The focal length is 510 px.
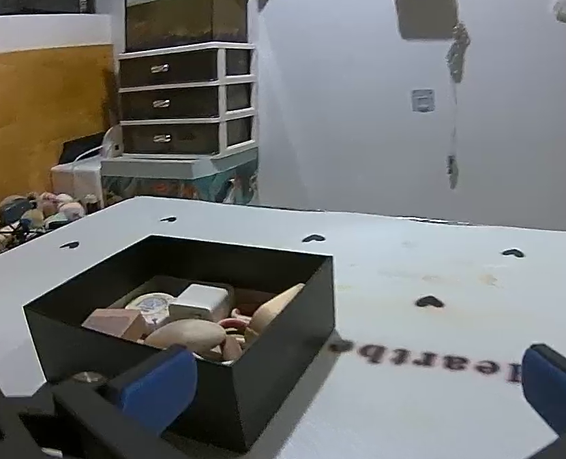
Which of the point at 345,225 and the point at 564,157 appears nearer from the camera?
the point at 345,225

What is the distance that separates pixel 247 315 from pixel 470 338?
0.200 metres

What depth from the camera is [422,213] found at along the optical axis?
127.2 cm

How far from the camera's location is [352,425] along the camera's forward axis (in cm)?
31.7

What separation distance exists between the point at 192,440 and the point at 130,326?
0.374 ft

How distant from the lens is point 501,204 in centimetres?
117.0

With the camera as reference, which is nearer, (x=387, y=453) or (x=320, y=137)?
(x=387, y=453)

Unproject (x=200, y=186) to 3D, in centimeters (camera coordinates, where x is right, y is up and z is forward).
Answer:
(-20.1, 10.4, 122.4)

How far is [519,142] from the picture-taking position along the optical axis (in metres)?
1.109

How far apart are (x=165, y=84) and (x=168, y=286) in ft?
2.881

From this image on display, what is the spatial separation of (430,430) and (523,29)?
1.046 meters

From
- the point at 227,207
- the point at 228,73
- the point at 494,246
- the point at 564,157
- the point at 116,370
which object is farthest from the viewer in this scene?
the point at 228,73

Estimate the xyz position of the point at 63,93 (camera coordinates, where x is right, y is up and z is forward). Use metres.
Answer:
(-0.680, 0.403, 1.406)

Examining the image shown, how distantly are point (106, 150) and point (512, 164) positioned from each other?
1143 mm

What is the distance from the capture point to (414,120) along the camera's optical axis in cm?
121.9

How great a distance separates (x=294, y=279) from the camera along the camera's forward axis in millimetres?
445

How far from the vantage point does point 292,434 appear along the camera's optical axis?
314mm

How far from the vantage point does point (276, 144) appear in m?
1.413

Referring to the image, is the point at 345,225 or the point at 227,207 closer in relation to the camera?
the point at 345,225

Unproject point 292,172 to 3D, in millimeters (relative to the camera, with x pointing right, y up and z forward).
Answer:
(25, 158, 1415)

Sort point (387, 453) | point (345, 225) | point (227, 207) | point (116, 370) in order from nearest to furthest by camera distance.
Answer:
point (387, 453)
point (116, 370)
point (345, 225)
point (227, 207)

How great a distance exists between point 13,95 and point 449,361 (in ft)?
4.371

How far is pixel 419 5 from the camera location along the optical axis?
44.14 inches
